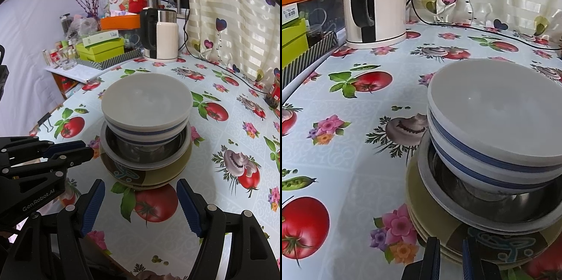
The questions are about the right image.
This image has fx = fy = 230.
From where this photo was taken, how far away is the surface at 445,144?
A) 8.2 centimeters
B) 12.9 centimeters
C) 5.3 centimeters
B

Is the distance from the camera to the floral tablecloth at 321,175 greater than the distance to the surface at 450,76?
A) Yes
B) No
A

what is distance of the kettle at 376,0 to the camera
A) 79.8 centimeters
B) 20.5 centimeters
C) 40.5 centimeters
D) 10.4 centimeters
C

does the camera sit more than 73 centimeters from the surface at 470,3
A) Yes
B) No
B

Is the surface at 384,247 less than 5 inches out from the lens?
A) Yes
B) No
B

